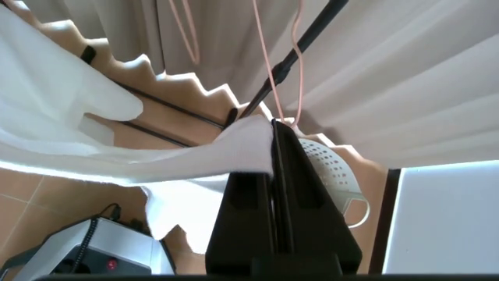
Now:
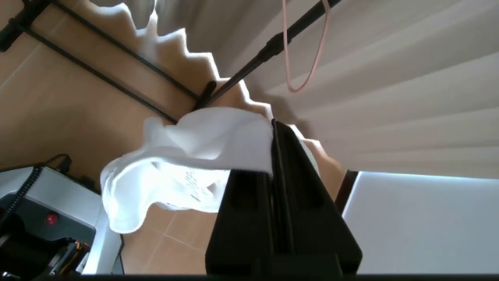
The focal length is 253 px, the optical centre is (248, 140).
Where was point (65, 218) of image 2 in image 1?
[123, 262]
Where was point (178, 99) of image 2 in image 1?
[205, 131]
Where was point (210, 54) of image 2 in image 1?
[226, 85]
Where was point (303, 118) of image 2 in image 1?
[328, 126]
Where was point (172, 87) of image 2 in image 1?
[198, 122]
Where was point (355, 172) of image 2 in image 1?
[397, 169]
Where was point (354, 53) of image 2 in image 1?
[361, 57]
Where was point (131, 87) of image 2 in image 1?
[161, 130]
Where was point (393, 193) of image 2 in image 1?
[443, 186]
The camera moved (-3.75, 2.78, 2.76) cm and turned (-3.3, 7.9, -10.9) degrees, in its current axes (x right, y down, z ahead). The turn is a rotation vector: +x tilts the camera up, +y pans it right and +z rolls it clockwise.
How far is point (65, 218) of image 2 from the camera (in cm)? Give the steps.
Match in image 1: (123, 262)
Lens distortion: small
With the camera's turn undone = (123, 262) rotated by (3.3, -7.9, 10.9) degrees = (58, 224)
Disparity in x = 58 - 65 = -7 px, too small to triangulate
Depth ≈ 81.3 cm
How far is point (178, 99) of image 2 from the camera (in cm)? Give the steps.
Match in image 1: (205, 131)
Lens distortion: small
With the camera's turn undone = (205, 131) rotated by (3.3, -7.9, 10.9) degrees = (172, 104)
Disparity in x = 172 - 178 = -6 px, too small to triangulate
Depth ≈ 122.6 cm
